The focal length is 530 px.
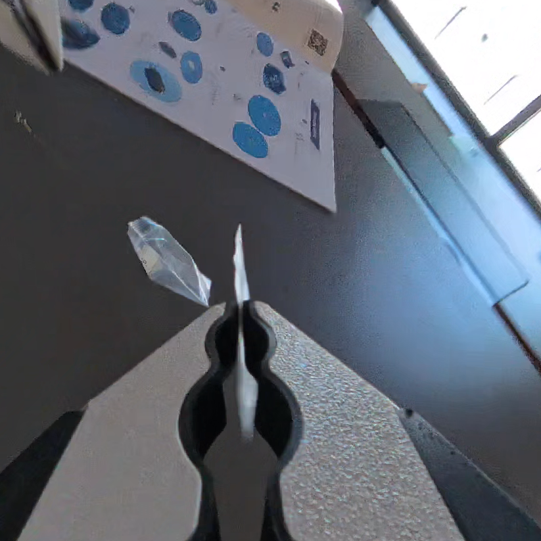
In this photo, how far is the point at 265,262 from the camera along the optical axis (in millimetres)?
362

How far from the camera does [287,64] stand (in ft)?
1.78

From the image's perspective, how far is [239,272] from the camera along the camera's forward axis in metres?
0.19

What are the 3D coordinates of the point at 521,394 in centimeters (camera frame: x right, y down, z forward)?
(21.4, 11.1, 45.3)

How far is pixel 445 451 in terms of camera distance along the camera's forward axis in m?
0.08

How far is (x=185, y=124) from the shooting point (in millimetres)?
399

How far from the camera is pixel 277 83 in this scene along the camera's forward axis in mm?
511

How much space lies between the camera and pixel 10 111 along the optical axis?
1.020ft

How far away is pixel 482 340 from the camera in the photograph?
46.7 cm

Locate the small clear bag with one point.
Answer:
(167, 263)
